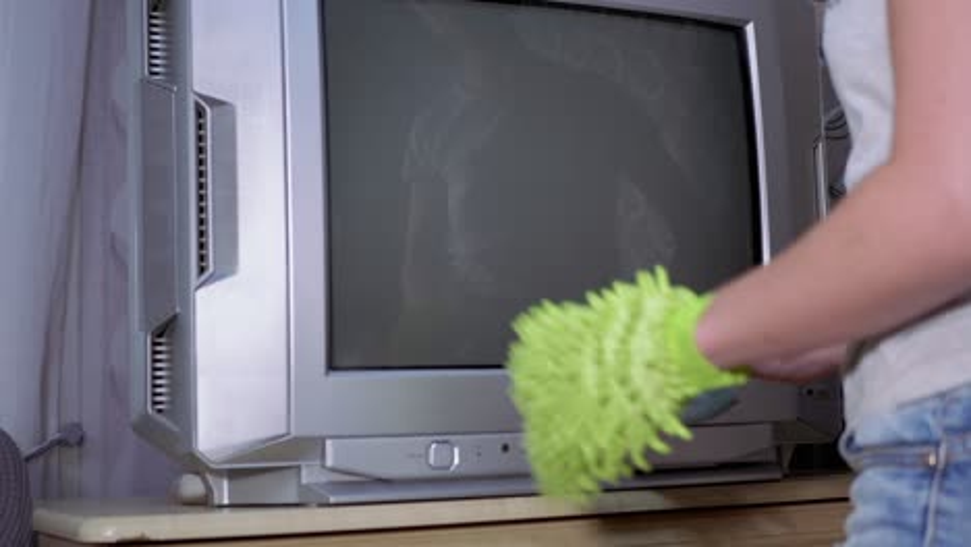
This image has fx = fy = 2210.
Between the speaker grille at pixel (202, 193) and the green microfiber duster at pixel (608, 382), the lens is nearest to the green microfiber duster.
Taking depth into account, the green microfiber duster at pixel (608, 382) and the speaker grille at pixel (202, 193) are three feet apart.
